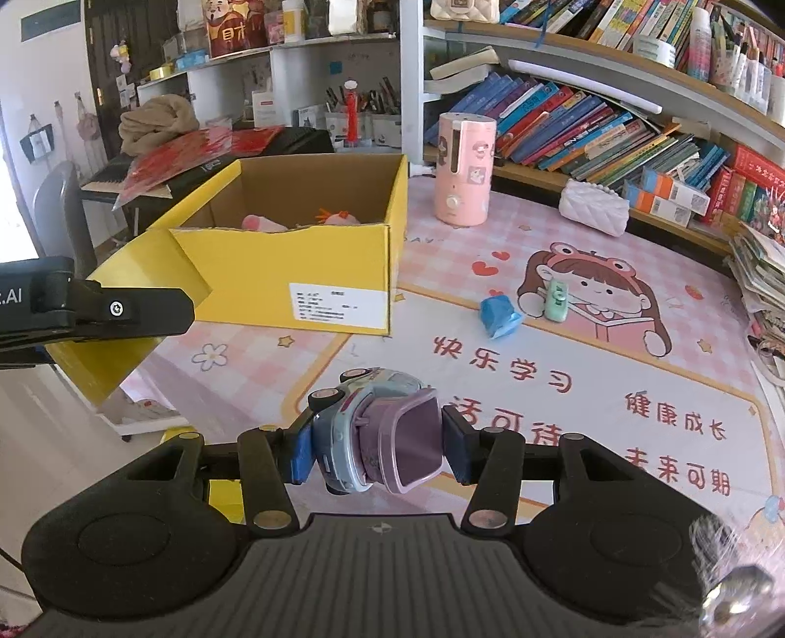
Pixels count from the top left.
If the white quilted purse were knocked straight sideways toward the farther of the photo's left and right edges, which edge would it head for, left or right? Left
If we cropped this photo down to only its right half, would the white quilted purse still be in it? Yes
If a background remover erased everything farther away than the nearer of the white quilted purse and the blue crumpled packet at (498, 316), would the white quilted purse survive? No
